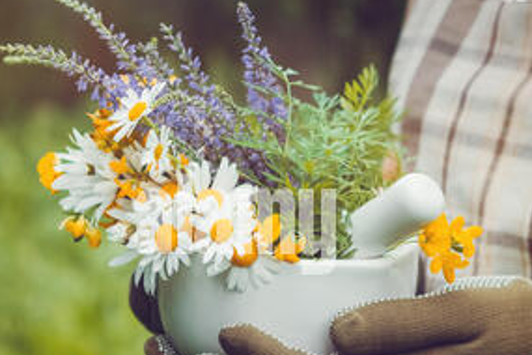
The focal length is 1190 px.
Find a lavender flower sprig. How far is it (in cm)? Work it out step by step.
Location: (260, 75)
Opposite edges: (239, 2), (279, 139)
Size in pixels = √((279 − 239)² + (139 − 2)²) = 143 px
Physical size ≈ 7.1 cm
Distance = focal length × physical size / size in pixels = 1190 × 7.1 / 143 = 59.1 cm
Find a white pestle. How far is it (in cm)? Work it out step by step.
Location: (396, 213)
Opposite edges: (353, 243), (435, 184)
Size in pixels = √((435 − 353)² + (243 − 184)²) = 101 px
Physical size ≈ 4.7 cm
Distance = focal length × physical size / size in pixels = 1190 × 4.7 / 101 = 55.4 cm
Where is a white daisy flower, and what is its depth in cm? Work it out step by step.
Location: (223, 217)
Opposite edges: (221, 271), (224, 159)
Size in pixels = √((224 − 221)² + (271 − 159)²) = 112 px
Physical size ≈ 5.2 cm
Distance = focal length × physical size / size in pixels = 1190 × 5.2 / 112 = 55.2 cm
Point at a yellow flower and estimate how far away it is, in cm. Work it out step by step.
Location: (448, 245)
Opposite edges: (447, 281), (458, 215)
Size in pixels = √((458 − 447)² + (281 − 215)²) = 67 px
Physical size ≈ 3.2 cm
Distance = focal length × physical size / size in pixels = 1190 × 3.2 / 67 = 56.8 cm
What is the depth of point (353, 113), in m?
0.608
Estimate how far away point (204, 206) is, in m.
0.549
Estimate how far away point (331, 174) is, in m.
0.587
